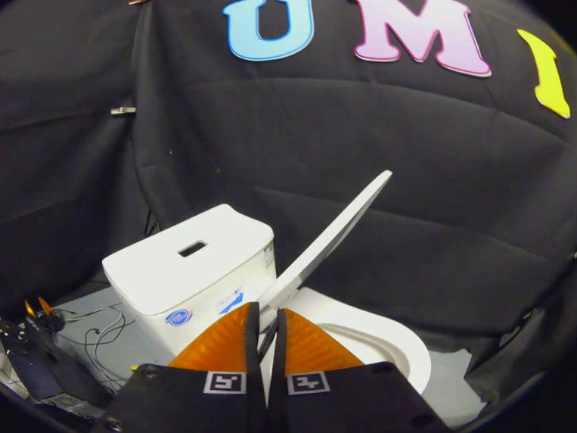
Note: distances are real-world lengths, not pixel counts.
The distance from the point at <297, 82> to the point at <144, 226> is 1.026 metres.
When the point at <221, 383> and the point at <297, 82> are compared by camera distance, the farther is the point at <297, 82>.
The point at <315, 122> has a depth from the camera of 0.630 metres.
The depth at the point at <445, 274> is 0.637 metres.
The point at <144, 226> sits 1.094 metres from the camera.
The point at <225, 54> lies at roughly 0.631 metres from the camera.
